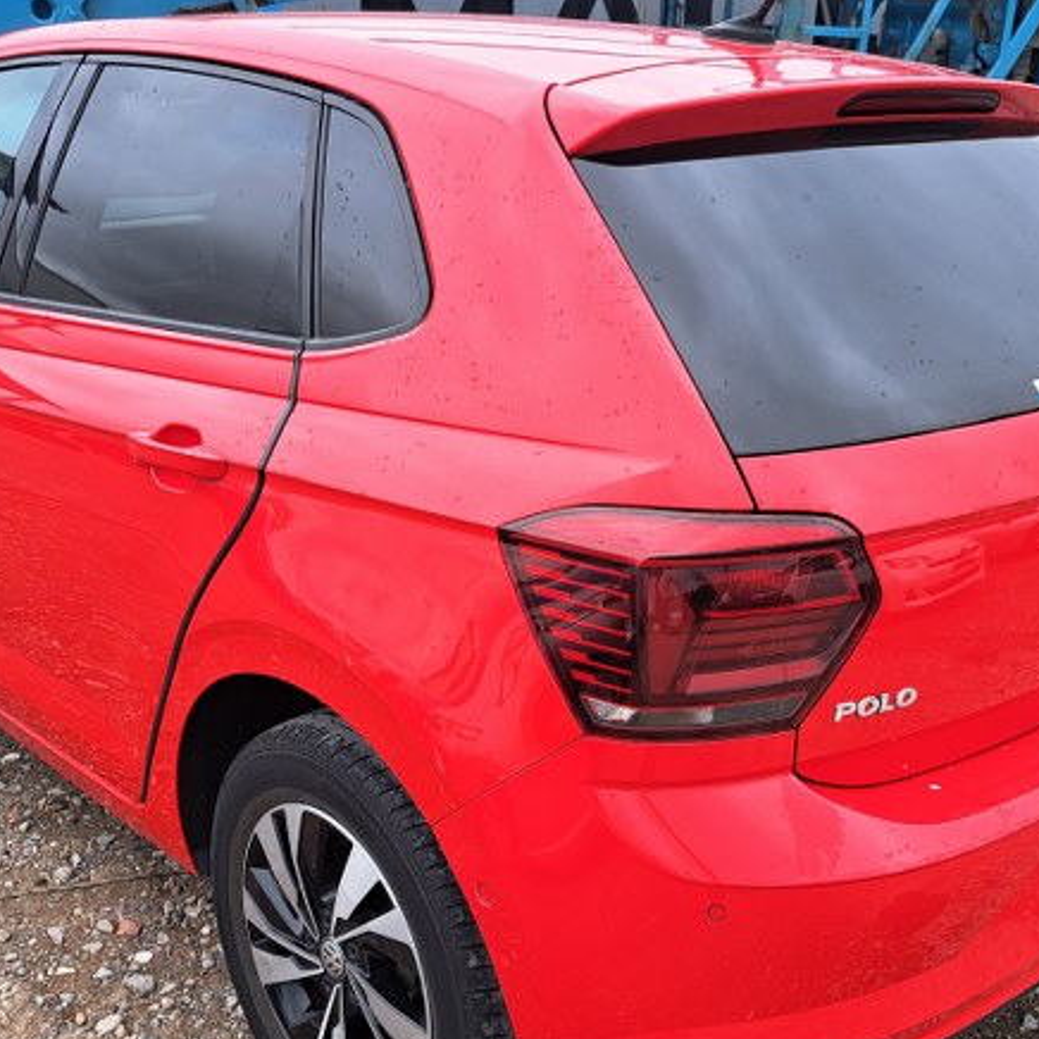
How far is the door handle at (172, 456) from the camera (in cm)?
164.7
